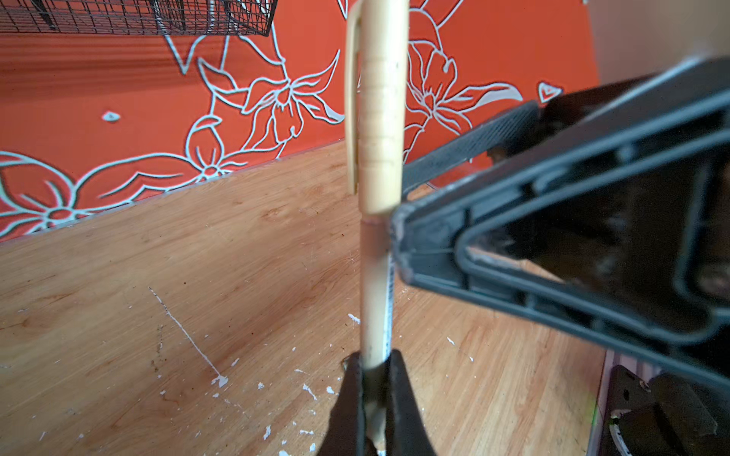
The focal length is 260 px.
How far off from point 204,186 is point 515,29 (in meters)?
0.674

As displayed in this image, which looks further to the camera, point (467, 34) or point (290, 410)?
point (467, 34)

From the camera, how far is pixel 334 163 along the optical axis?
2.175 ft

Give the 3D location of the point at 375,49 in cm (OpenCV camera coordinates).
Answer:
(0.1, -4.0, 6.5)

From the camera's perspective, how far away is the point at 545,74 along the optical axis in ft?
1.581

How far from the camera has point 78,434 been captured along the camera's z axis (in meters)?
0.247

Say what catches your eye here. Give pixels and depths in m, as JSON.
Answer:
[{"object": "thin tan stick pen", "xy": [377, 300], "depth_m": 0.081}]

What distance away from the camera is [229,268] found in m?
0.399

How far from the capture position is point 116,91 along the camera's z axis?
0.399 m

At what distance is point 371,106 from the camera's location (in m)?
0.068

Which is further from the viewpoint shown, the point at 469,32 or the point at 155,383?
the point at 469,32

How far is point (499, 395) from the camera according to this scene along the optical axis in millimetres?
330

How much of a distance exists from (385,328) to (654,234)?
0.239ft

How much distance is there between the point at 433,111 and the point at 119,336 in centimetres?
70.6

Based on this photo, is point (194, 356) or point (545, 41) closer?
point (194, 356)

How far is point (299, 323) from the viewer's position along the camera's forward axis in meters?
0.356

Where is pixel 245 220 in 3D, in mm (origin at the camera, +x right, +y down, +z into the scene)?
(-233, 2, 475)

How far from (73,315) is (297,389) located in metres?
0.293
